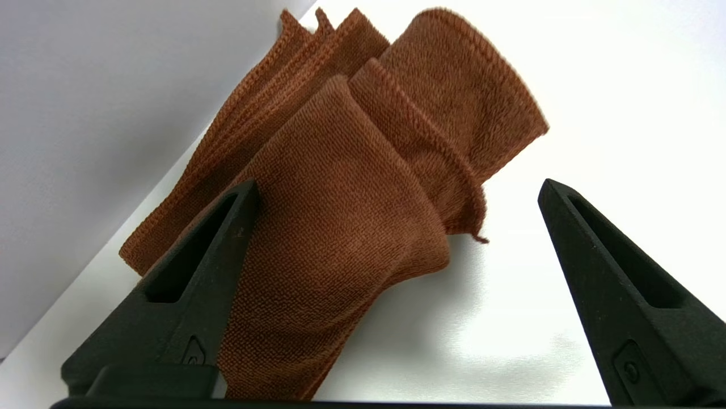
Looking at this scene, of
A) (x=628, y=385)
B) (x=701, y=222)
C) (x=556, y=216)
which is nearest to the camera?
(x=628, y=385)

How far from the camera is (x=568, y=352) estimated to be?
17.1cm

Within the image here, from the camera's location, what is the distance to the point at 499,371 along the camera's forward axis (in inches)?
6.83

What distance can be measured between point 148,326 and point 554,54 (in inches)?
8.22

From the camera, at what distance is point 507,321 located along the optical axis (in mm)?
176

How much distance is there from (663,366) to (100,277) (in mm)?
244

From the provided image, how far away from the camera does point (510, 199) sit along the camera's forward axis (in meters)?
0.183

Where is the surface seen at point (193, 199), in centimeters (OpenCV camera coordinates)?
(-7.3, -0.4, 15.6)

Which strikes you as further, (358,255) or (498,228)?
(498,228)

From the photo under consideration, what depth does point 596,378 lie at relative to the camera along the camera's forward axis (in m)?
0.168

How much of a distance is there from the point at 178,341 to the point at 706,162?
0.228 metres

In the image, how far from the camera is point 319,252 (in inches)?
4.61

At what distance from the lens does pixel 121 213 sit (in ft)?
0.664

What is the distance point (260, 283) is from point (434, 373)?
4.09 inches

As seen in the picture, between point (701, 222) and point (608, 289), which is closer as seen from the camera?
point (608, 289)

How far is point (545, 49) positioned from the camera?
18.9 cm

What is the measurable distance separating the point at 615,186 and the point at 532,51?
0.079 metres

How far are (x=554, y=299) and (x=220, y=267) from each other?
0.501 feet

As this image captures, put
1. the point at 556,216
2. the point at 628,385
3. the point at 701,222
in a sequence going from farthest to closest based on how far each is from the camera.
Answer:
1. the point at 701,222
2. the point at 556,216
3. the point at 628,385

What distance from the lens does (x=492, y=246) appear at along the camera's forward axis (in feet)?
0.593

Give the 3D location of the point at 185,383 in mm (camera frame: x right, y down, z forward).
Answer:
(-30, 29, 61)

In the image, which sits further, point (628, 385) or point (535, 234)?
point (535, 234)

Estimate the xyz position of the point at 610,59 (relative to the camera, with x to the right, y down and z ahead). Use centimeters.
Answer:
(12.4, -7.6, 18.5)
